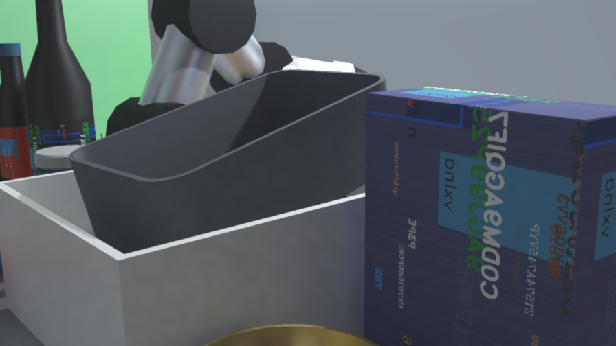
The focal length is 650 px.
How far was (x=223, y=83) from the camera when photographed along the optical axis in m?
1.070

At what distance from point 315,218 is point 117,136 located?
8.26 inches

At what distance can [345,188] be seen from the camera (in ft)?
1.867

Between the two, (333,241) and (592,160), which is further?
(333,241)

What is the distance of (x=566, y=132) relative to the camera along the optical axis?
34.3 cm

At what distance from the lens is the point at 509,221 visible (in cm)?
38.2

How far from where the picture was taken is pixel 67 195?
0.623 meters

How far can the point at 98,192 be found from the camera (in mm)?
519

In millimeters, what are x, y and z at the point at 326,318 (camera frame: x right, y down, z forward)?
(15, 115, 517)

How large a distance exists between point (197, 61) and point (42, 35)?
196 millimetres

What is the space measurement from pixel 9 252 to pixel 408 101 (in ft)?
1.235

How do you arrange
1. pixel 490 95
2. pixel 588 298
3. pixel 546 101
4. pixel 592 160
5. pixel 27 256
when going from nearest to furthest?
1. pixel 592 160
2. pixel 588 298
3. pixel 546 101
4. pixel 490 95
5. pixel 27 256

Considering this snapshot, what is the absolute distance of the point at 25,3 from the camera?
1.263 meters

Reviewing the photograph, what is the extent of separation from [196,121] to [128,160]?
8.1cm

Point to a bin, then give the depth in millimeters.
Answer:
(237, 177), 483 millimeters

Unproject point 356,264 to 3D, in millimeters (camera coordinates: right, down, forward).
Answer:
(39, 74, 529)

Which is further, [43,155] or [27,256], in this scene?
[43,155]

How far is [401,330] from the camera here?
1.564ft
